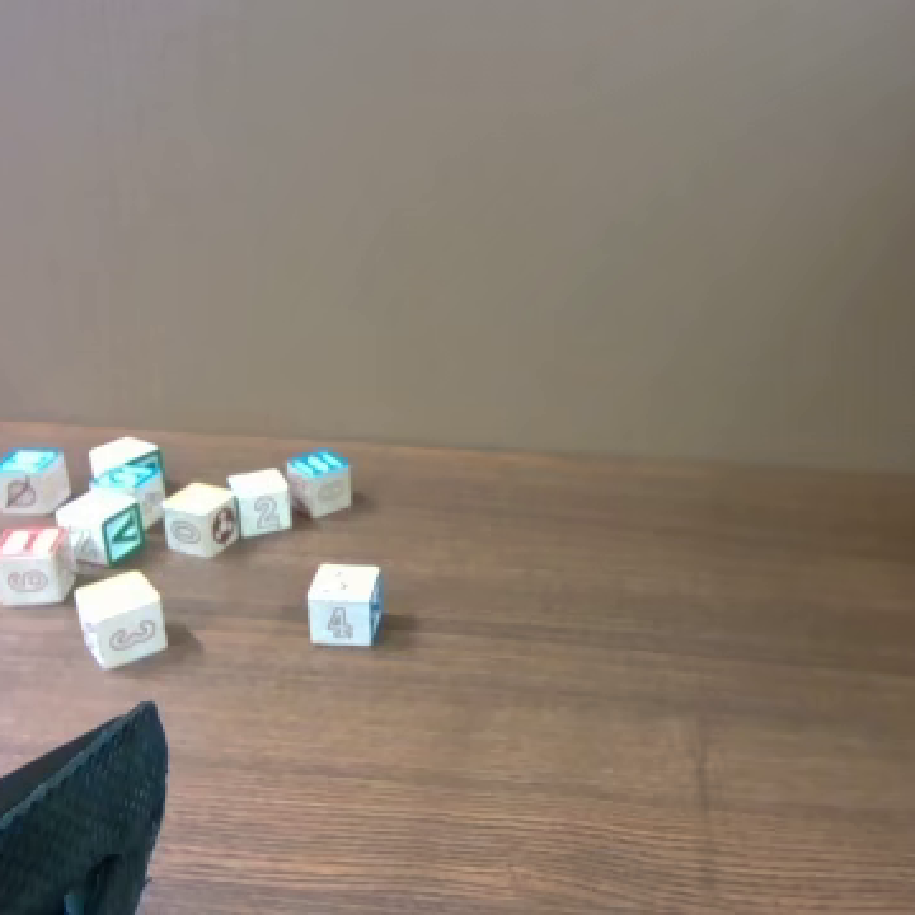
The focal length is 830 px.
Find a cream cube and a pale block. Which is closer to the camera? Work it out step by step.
Cream cube: at (118, 606), depth: about 38.0 cm
Pale block: at (257, 486), depth: about 49.7 cm
Compare the depths: 38.0 < 49.7
Answer: cream cube
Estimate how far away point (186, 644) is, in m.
0.40
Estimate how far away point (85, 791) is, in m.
0.08
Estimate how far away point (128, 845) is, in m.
0.09
